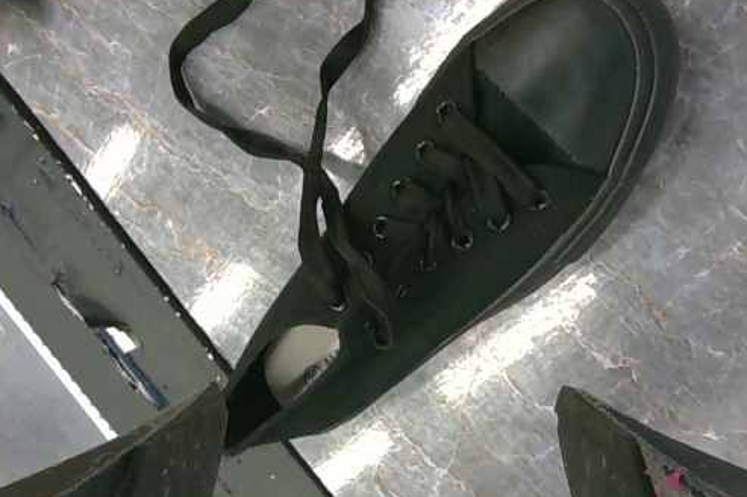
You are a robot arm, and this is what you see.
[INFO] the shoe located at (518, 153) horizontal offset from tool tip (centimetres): right: 4.5
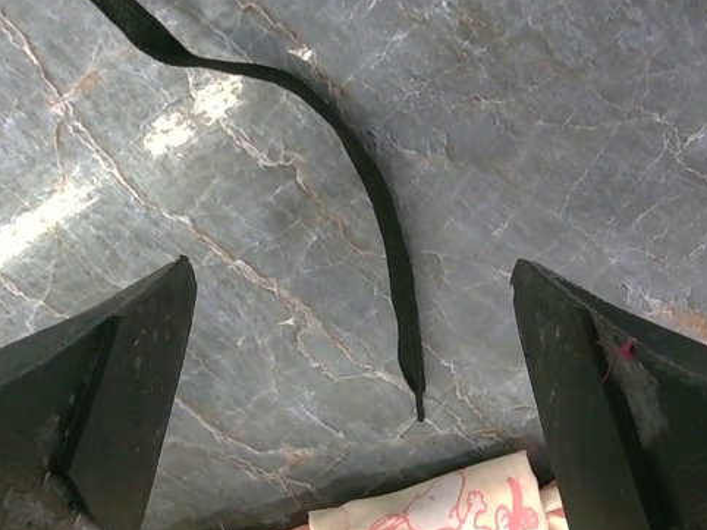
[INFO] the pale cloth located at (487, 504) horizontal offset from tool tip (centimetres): right: 4.9
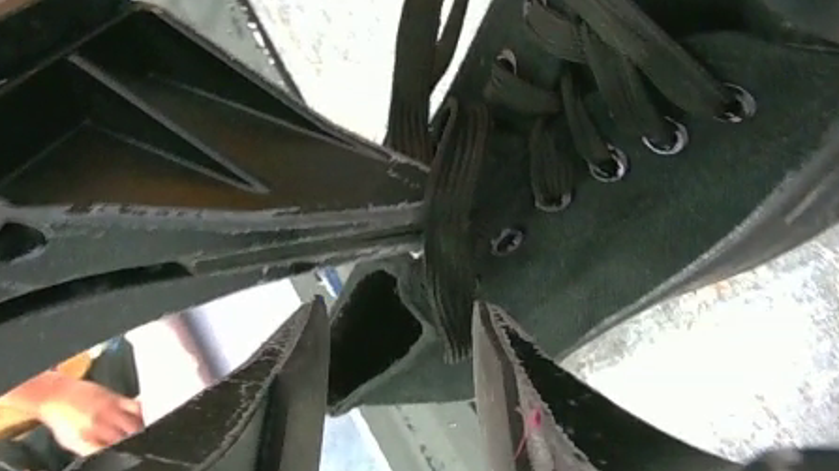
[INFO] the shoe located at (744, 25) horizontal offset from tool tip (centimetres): right: 5.7
